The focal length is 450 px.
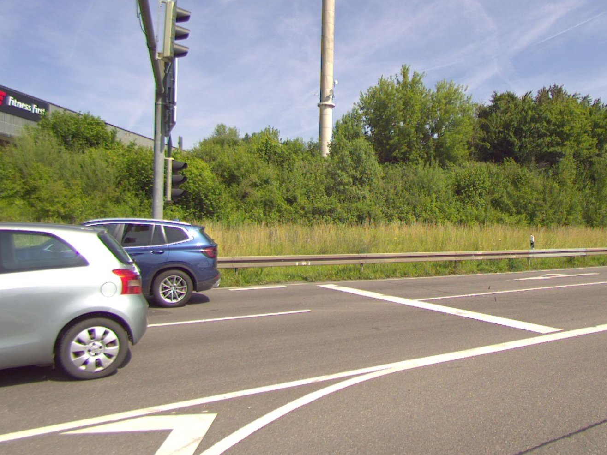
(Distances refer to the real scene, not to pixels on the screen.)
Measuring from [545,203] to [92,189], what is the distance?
35.6 metres

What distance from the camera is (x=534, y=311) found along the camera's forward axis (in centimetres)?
791

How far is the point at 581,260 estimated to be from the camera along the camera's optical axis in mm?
19362

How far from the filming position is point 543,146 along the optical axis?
44.1m

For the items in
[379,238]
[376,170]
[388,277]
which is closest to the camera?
[388,277]

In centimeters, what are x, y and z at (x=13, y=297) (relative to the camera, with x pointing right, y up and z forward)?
(-258, -61, 439)

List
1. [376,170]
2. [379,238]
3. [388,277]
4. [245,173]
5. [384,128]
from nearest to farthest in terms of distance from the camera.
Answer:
1. [388,277]
2. [379,238]
3. [245,173]
4. [376,170]
5. [384,128]

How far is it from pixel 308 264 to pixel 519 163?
37.2m

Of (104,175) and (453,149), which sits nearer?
(104,175)

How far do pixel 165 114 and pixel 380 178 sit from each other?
26503mm

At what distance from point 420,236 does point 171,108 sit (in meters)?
12.8

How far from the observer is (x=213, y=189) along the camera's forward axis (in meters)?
28.6

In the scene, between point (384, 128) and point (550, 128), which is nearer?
point (384, 128)

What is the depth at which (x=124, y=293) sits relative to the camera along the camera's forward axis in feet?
15.7

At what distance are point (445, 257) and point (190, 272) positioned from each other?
1221 cm

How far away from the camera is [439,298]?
31.1 feet

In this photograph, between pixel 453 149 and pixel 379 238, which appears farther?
pixel 453 149

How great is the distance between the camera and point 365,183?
33.8m

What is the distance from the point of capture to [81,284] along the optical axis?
4612 millimetres

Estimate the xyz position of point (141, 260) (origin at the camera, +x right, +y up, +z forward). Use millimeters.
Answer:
(-1728, -337, 5126)

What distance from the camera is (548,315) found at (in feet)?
24.4

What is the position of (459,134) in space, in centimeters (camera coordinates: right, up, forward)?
(1455, 832, 4088)

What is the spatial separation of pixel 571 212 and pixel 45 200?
4014cm
